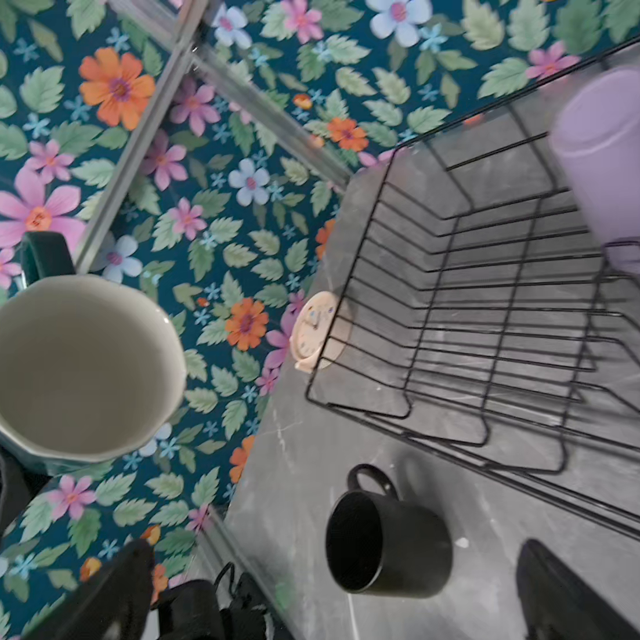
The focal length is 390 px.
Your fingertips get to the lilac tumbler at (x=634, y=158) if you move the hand 7.4 in to the right, 2.8 in up and 7.7 in forward.
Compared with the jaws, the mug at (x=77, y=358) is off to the left.
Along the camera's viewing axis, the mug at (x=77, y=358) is 7.4 in out.
